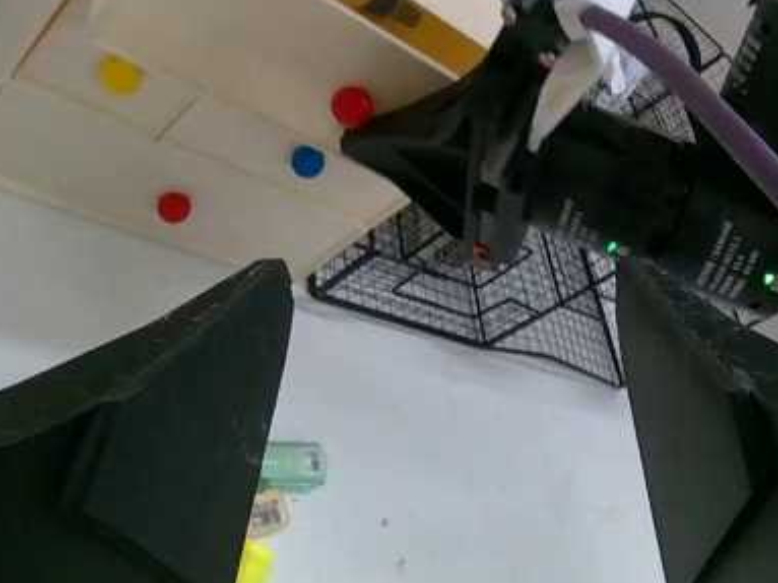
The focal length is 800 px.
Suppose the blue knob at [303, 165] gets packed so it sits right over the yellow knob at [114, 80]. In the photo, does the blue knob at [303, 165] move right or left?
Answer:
left
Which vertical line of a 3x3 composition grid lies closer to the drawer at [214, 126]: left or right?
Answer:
left
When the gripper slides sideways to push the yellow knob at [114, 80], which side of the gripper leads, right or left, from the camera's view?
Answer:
left
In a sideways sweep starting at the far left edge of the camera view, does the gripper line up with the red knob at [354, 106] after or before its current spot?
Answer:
before
